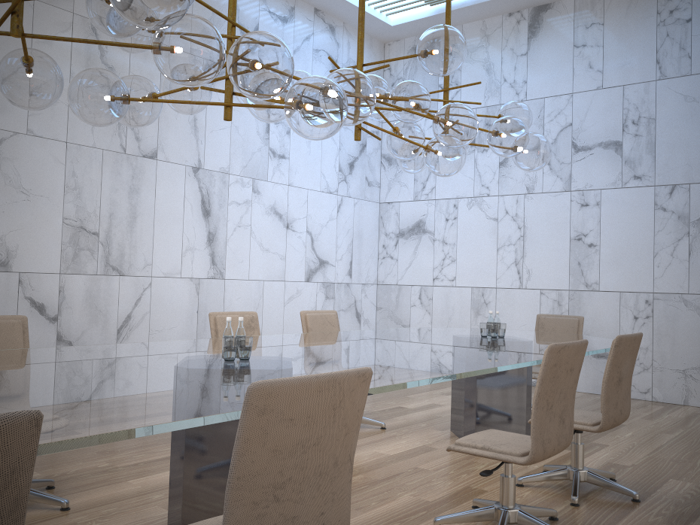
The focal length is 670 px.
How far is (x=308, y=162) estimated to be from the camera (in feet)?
29.5

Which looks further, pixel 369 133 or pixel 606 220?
pixel 606 220

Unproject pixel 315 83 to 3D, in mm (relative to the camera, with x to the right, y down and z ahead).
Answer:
(-150, -769, 2855)

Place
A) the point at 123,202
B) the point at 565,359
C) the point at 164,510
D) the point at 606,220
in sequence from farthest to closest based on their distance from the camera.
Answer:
the point at 606,220, the point at 123,202, the point at 164,510, the point at 565,359

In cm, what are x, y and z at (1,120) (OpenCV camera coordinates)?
(-306, -125, 592)

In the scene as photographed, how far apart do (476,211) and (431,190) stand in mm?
816

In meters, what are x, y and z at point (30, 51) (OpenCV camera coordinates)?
(-1.44, -0.95, 3.03)

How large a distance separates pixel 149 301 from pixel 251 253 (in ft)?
5.06

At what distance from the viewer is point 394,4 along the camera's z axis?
9621 mm

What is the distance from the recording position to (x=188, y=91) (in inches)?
149

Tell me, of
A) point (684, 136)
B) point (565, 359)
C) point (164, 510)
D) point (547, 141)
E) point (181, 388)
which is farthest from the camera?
point (684, 136)

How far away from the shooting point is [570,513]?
3714mm

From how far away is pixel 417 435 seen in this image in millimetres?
5563

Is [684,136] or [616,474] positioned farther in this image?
[684,136]

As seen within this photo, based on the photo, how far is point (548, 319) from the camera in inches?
269

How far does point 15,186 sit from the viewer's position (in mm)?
6013

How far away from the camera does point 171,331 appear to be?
7310 millimetres

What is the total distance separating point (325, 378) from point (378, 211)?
8526 mm

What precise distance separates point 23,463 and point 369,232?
29.3ft

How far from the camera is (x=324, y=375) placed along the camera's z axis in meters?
1.80

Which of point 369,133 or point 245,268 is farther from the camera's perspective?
point 245,268

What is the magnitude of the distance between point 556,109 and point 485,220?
1.72 metres

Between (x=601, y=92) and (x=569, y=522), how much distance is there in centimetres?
610
